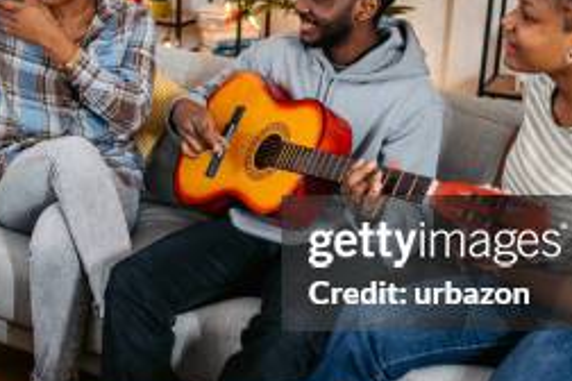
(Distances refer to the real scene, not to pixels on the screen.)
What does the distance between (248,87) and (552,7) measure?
72cm

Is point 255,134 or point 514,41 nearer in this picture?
point 514,41

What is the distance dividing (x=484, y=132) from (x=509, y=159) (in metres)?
0.36

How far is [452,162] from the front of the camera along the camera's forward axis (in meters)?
2.09

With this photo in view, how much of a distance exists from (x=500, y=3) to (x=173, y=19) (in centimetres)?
131

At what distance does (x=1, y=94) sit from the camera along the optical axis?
6.65 ft

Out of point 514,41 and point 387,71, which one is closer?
point 514,41

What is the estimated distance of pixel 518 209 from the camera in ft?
5.37

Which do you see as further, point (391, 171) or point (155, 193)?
point (155, 193)

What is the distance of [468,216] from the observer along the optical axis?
5.56 ft

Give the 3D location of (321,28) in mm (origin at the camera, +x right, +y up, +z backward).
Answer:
(74, 346, -1923)

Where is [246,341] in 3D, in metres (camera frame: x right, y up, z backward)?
(-0.08, -0.28, -1.75)

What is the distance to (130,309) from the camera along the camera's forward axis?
5.60 feet

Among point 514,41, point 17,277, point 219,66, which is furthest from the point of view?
point 219,66

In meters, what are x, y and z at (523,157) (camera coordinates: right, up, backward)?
(0.41, 0.06, -1.66)

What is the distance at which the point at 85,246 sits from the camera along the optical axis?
179 cm

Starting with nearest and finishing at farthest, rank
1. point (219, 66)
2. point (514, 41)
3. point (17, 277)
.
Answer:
1. point (514, 41)
2. point (17, 277)
3. point (219, 66)

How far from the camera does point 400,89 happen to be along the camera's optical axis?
1.90 m

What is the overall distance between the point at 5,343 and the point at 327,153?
0.91 m

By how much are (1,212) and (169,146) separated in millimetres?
426

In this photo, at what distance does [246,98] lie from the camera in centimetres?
200

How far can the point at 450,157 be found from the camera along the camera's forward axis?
209 centimetres

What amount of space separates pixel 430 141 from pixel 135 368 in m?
0.74
